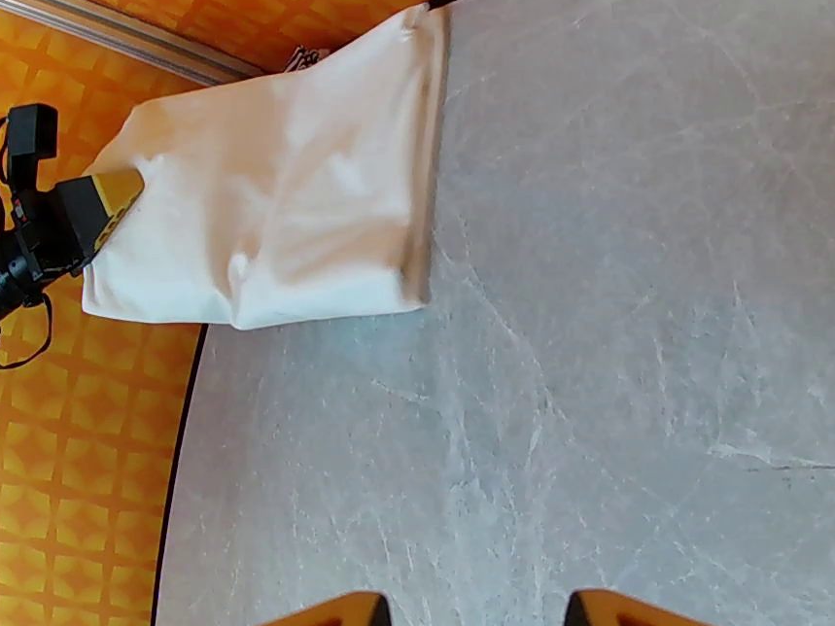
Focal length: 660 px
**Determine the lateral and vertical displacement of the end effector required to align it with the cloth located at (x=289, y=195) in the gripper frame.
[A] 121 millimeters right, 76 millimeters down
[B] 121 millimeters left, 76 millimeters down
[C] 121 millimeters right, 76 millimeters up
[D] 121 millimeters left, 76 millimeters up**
[B]

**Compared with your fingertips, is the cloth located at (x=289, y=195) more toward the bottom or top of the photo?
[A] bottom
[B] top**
[B]

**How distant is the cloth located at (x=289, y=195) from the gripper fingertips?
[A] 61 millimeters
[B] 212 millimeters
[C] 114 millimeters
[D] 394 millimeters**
[D]

